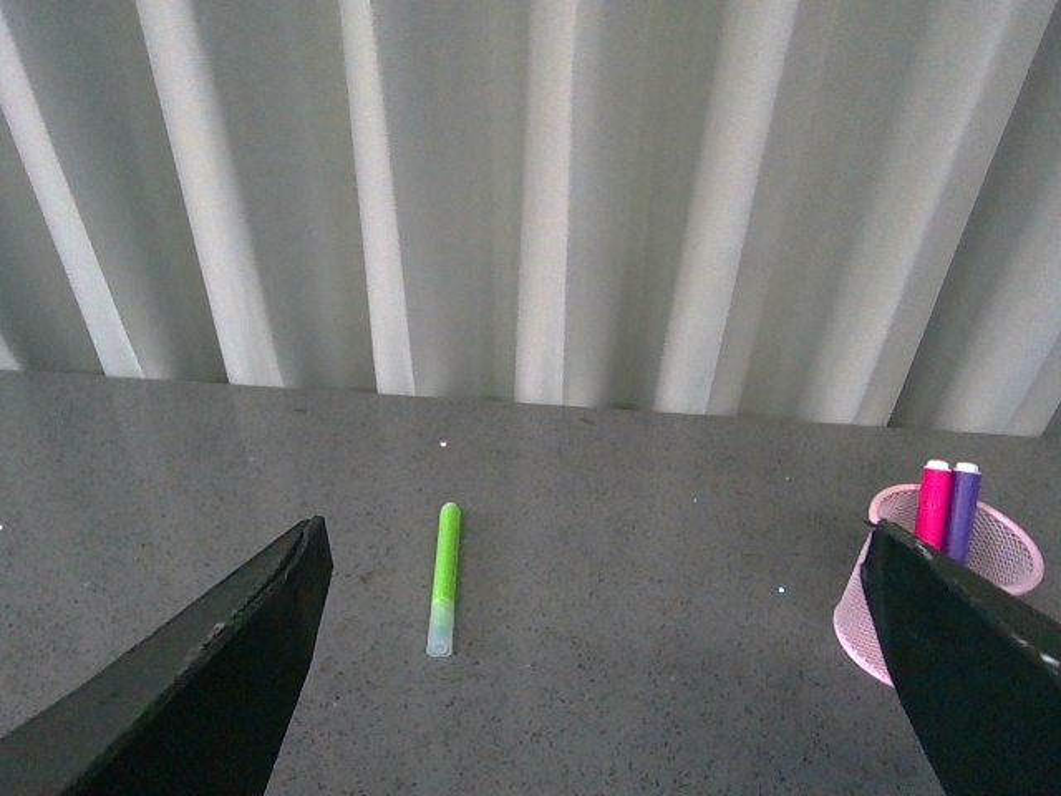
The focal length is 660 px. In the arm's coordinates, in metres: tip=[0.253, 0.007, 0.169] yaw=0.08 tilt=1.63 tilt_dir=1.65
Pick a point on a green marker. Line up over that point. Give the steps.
Green marker: at (443, 592)
Going straight down, the gripper lands: below the image
Gap right in the image ≈ -0.060 m
Gap up in the image ≈ 0.262 m
Image right, in the arm's axes = (cos(yaw), sin(yaw)) = (cos(0.08), sin(0.08)) = (0.997, 0.080)
Image up, in the arm's axes = (-sin(yaw), cos(yaw)) = (-0.080, 0.997)
Move = gap right × image right + gap up × image up = -0.060 × (0.997, 0.080) + 0.262 × (-0.080, 0.997) = (-0.081, 0.256) m
New position = tip + move = (0.253, 0.007) + (-0.081, 0.256) = (0.172, 0.263) m
Length of the move = √((-0.081)² + 0.256²) = 0.269 m
Lined up before the move (within 0.02 m)? 0.269 ≥ 0.02, so no
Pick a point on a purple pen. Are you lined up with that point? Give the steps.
Purple pen: at (967, 473)
Going straight down, the gripper lands: below the image
Gap right in the image ≈ 0.235 m
Gap up in the image ≈ 0.224 m
Image right, in the arm's axes = (cos(yaw), sin(yaw)) = (cos(0.08), sin(0.08)) = (0.997, 0.080)
Image up, in the arm's axes = (-sin(yaw), cos(yaw)) = (-0.080, 0.997)
Move = gap right × image right + gap up × image up = 0.235 × (0.997, 0.080) + 0.224 × (-0.080, 0.997) = (0.216, 0.242) m
New position = tip + move = (0.253, 0.007) + (0.216, 0.242) = (0.469, 0.249) m
Length of the move = √(0.216² + 0.242²) = 0.324 m
Lined up (within 0.02 m)? 0.324 ≥ 0.02, so no
